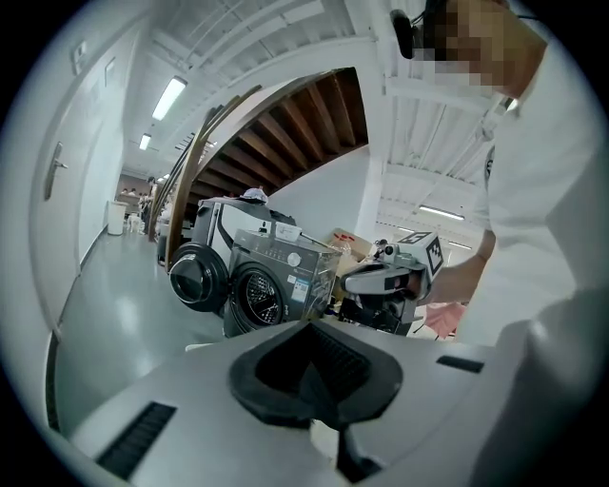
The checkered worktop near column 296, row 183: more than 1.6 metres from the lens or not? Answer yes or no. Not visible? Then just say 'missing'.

missing

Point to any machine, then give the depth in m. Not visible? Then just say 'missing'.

column 275, row 282, 0.7 metres

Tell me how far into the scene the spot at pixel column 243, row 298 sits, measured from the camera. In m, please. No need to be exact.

The range from the camera to the spot at pixel column 243, row 298 is 0.9 metres.

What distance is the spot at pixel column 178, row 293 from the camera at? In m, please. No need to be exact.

The spot at pixel column 178, row 293 lies at roughly 0.8 metres from the camera.

